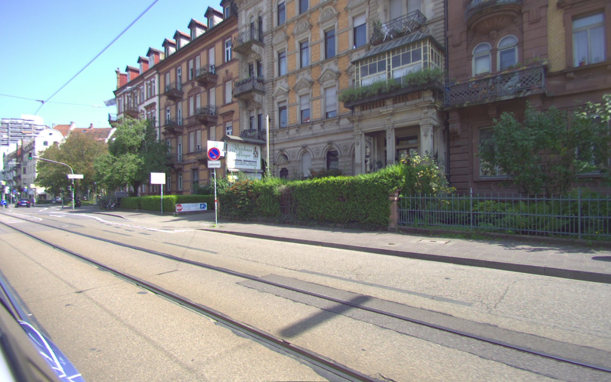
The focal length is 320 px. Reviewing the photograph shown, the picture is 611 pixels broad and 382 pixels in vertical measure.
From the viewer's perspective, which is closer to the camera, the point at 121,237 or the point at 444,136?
the point at 121,237

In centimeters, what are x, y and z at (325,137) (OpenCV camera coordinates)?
(161, -325, 2038)

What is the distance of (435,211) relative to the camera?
11.9 m

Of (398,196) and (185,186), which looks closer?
(398,196)

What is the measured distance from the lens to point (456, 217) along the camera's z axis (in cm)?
1090

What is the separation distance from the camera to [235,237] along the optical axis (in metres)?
12.2

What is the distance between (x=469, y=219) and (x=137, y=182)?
100 feet

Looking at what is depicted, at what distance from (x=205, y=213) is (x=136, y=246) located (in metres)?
14.0

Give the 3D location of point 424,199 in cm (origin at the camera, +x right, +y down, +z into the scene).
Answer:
(421, 32, 1087)

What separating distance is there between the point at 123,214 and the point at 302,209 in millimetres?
21339

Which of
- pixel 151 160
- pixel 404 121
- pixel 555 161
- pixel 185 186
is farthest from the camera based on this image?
pixel 185 186

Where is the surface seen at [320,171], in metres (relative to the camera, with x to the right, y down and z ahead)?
(1.28, -1.17, 20.65)

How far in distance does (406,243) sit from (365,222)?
2.60 m

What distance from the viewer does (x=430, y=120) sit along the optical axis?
13.9 metres

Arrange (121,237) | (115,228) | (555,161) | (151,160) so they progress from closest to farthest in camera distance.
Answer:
(555,161)
(121,237)
(115,228)
(151,160)

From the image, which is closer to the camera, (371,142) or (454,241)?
(454,241)

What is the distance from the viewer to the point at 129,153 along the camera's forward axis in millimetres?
30873

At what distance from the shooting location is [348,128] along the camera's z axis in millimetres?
19108

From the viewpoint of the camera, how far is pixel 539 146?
30.5 ft

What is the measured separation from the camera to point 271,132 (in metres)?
23.5

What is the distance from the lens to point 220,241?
11.0m

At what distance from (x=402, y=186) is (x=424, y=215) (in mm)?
2280

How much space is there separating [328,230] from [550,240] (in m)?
6.68
